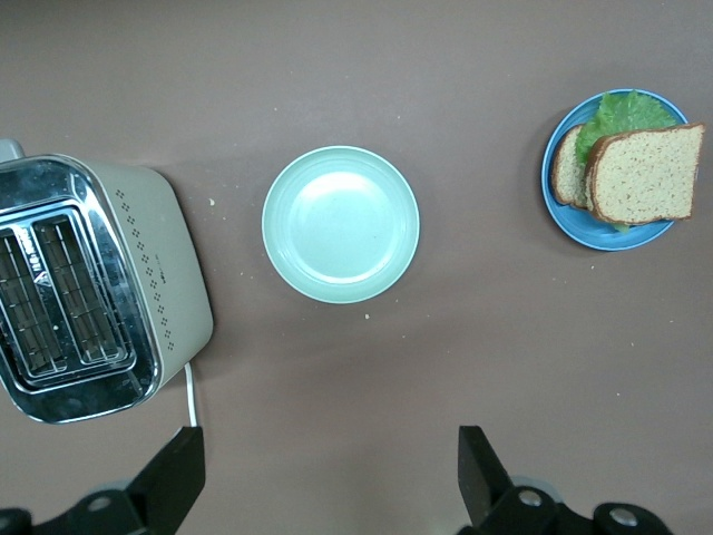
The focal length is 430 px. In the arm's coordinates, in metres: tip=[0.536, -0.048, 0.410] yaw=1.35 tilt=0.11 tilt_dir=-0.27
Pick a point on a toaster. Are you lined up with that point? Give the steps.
Toaster: pixel (105, 307)
Where the gripper would land: (353, 259)
Gap right in the picture ≈ -0.227 m
Gap up in the picture ≈ -0.011 m
Picture right, in the arm's axes = (cos(yaw), sin(yaw)) = (cos(1.35), sin(1.35)) = (0.219, 0.976)
Picture up, in the arm's axes = (-sin(yaw), cos(yaw)) = (-0.976, 0.219)
Move = gap right × picture right + gap up × picture up = -0.227 × (0.219, 0.976) + (-0.011) × (-0.976, 0.219) = (-0.039, -0.224) m
Target = tip + move = (0.536, -0.048) + (-0.039, -0.224) = (0.497, -0.272) m
Length of the move = √((-0.039)² + (-0.224)²) = 0.227 m
Lined up (within 0.02 m)? 0.227 ≥ 0.02, so no
